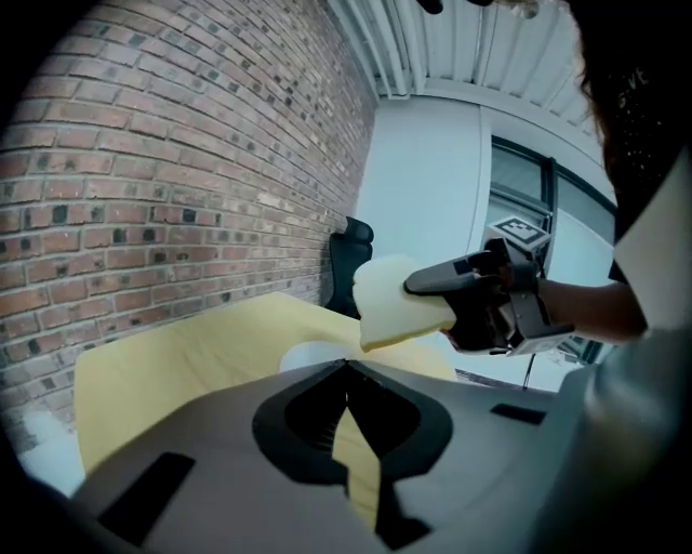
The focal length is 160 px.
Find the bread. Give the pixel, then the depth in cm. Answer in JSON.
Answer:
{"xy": [391, 303], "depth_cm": 18.5}

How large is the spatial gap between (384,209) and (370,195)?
0.206 meters

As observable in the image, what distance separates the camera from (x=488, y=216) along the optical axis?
4.425 ft

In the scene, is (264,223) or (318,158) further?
(318,158)

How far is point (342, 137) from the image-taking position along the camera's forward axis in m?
0.968

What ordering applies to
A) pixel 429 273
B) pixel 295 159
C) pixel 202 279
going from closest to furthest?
pixel 429 273 → pixel 202 279 → pixel 295 159

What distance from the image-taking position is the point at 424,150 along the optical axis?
1231 millimetres

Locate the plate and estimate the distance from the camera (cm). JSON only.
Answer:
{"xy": [310, 355], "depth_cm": 30.3}

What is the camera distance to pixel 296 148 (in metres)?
0.669

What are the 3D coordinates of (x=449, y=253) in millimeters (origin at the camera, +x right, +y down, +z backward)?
(900, -217, -1289)

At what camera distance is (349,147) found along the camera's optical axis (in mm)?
1098

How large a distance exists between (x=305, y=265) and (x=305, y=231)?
229mm

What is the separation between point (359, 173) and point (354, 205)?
1.013ft

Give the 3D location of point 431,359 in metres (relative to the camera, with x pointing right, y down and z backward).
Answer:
(0.217, 0.208, -0.364)

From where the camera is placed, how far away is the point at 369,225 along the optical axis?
1.373 meters

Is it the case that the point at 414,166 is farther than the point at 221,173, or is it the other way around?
the point at 414,166

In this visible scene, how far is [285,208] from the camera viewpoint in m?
0.753

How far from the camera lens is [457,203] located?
1.201m

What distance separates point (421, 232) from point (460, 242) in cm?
35.9
